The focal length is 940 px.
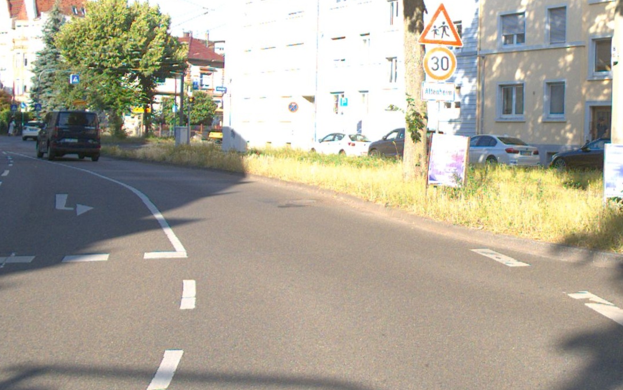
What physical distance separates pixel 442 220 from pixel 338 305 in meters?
6.22

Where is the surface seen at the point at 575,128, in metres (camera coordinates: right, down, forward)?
(10.52, -2.51, 36.68)

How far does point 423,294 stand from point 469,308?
0.72 metres

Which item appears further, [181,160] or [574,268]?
[181,160]

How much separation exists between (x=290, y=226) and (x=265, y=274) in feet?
14.8

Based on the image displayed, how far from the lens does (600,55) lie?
37.1 m

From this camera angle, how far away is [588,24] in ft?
118

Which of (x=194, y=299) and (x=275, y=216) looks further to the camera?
(x=275, y=216)

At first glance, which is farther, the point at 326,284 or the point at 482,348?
the point at 326,284

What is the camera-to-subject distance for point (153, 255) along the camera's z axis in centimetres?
1139

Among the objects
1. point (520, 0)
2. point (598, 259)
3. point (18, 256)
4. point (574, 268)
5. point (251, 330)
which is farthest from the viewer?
point (520, 0)

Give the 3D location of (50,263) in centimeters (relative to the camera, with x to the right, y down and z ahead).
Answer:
(-283, 71, 1074)

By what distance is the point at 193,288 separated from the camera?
895 cm

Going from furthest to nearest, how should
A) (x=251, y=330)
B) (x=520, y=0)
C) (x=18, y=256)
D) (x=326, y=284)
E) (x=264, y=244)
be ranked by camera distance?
(x=520, y=0) > (x=264, y=244) > (x=18, y=256) > (x=326, y=284) > (x=251, y=330)

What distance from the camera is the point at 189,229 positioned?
14.0 metres

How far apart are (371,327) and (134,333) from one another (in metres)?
1.74

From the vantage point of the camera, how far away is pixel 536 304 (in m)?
7.91

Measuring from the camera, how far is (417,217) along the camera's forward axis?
14970 mm

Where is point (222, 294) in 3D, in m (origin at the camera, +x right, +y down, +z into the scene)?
(-0.79, 0.85, 8.71)

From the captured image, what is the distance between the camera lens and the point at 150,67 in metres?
79.4

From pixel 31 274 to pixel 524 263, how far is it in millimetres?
5186

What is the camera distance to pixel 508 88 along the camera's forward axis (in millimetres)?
41030

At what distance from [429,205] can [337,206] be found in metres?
2.56
